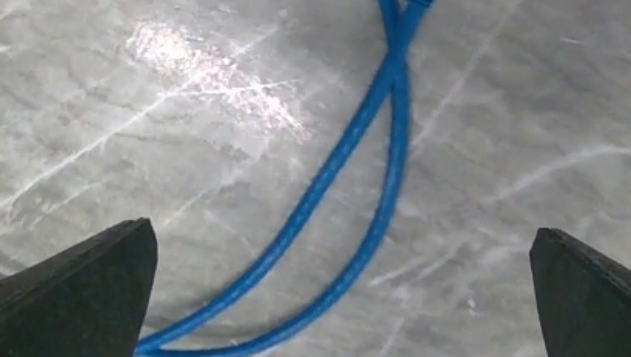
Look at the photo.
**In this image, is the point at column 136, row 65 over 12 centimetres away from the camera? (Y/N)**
Y

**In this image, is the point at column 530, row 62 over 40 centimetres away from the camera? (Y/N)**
N

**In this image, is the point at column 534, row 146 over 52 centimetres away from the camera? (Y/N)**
N

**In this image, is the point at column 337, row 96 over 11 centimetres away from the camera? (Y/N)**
Y

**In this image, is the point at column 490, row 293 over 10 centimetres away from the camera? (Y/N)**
Y

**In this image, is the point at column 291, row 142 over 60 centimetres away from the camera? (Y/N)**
N

